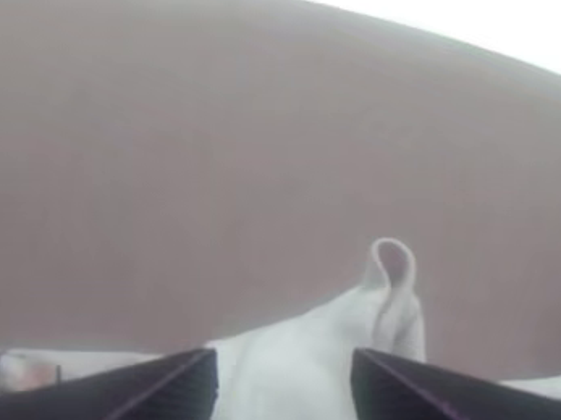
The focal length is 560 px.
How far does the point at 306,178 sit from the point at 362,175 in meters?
0.024

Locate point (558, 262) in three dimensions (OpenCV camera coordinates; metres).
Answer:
(0.119, 0.022, 0.216)

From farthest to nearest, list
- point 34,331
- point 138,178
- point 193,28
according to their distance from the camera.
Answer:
1. point 193,28
2. point 138,178
3. point 34,331

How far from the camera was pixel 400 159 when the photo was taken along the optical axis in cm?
23.3

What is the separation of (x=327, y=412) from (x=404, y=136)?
0.125m

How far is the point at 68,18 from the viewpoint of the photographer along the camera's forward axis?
0.259m

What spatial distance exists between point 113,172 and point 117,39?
7.3cm

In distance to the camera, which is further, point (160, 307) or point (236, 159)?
point (236, 159)

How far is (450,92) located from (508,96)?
0.101 ft

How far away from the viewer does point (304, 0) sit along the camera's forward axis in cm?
26.7

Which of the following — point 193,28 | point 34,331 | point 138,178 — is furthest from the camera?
point 193,28

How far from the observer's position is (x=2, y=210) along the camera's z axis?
21.7 centimetres

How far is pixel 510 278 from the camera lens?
21.3 cm

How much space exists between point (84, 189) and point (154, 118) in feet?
0.143

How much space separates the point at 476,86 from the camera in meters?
0.251

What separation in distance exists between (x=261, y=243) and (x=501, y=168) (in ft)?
0.366

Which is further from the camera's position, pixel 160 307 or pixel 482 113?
pixel 482 113

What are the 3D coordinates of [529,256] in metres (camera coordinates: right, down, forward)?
(0.105, 0.019, 0.217)

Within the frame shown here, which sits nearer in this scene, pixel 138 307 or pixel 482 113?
pixel 138 307

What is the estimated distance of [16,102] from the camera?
0.239m

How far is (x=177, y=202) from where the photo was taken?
221 mm

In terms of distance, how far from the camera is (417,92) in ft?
0.809

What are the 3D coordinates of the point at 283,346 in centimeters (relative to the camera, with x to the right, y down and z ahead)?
(0.1, 4.4, 17.4)
